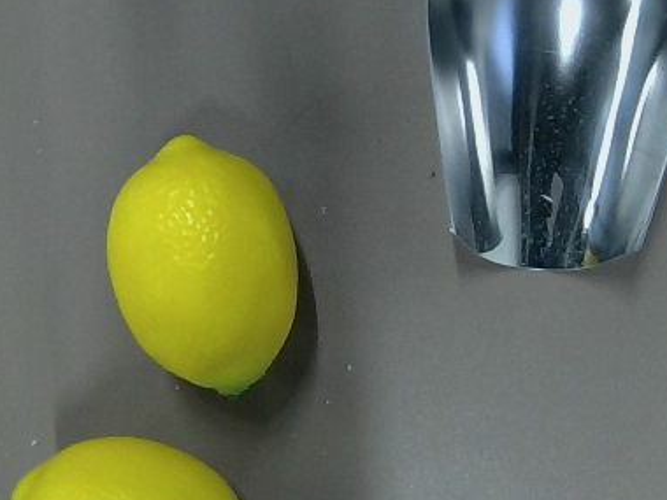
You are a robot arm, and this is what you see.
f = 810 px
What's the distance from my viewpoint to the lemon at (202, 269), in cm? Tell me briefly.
The camera sees the lemon at (202, 269) at a depth of 26.6 cm.
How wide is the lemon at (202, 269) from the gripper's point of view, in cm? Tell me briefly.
The real width of the lemon at (202, 269) is roughly 7.0 cm.
